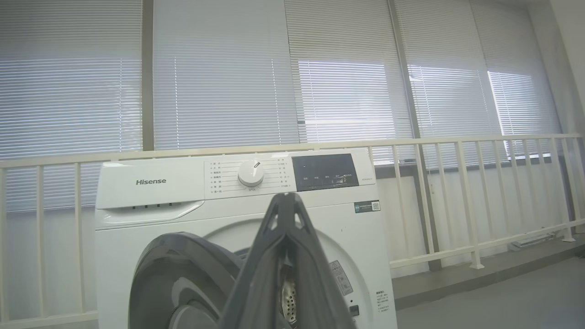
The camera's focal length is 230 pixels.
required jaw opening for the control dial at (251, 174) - 5.3 centimetres
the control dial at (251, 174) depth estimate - 46.9 centimetres
